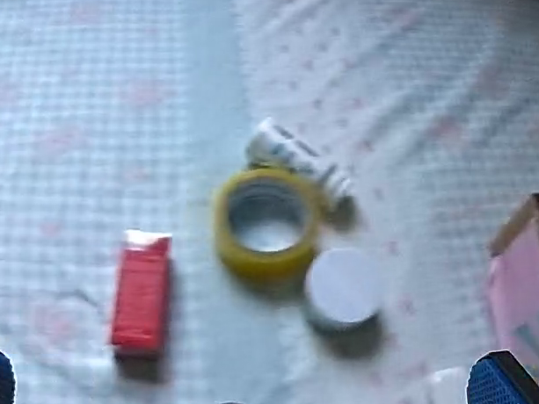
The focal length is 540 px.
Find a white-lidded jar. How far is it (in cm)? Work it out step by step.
Location: (342, 288)
Opposite edges: (338, 247), (346, 334)
Apparent span = √((346 - 338)² + (334 - 247)²) = 87 px
Actual span ≈ 7.8 cm
Distance = focal length × actual span / apparent span = 540 × 7.8 / 87 = 48.4 cm
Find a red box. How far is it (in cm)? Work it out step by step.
Location: (142, 308)
Opposite edges: (135, 357), (147, 232)
Apparent span = √((147 - 135)² + (357 - 232)²) = 126 px
Actual span ≈ 11.0 cm
Distance = focal length × actual span / apparent span = 540 × 11.0 / 126 = 47.1 cm
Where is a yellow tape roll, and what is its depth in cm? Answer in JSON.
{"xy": [267, 225], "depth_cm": 53.3}
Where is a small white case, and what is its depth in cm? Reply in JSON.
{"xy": [450, 402], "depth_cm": 43.9}
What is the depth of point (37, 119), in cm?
56.9
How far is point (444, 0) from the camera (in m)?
0.735
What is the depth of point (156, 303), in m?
0.444
